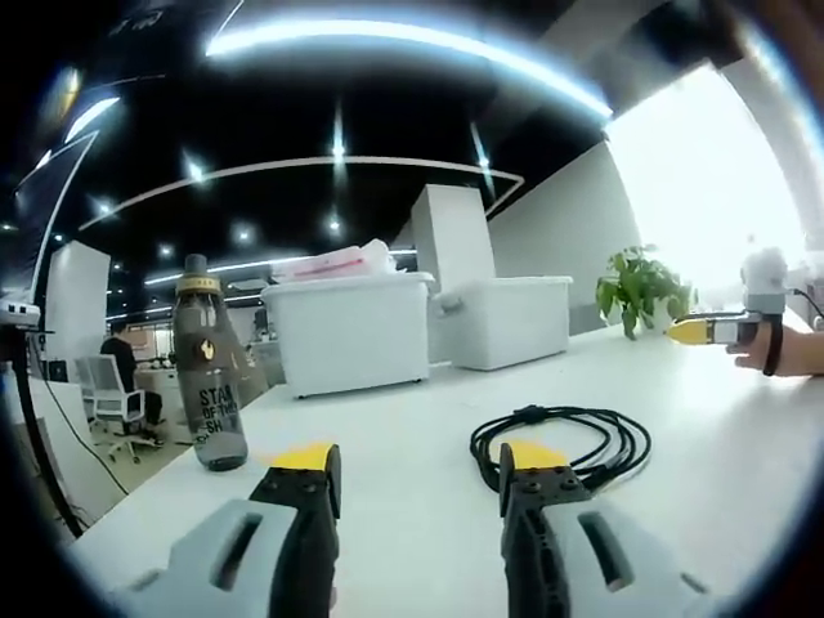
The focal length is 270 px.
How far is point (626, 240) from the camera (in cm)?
202.9
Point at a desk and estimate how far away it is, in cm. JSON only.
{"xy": [413, 439], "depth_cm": 30.6}
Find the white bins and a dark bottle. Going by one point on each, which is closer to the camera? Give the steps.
White bins: pixel (353, 332), depth ≈ 62.1 cm
Dark bottle: pixel (214, 383), depth ≈ 21.8 cm
Depths: 21.8 < 62.1
Closer to the camera: dark bottle
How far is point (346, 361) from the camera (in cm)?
61.9
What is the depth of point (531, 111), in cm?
204.3
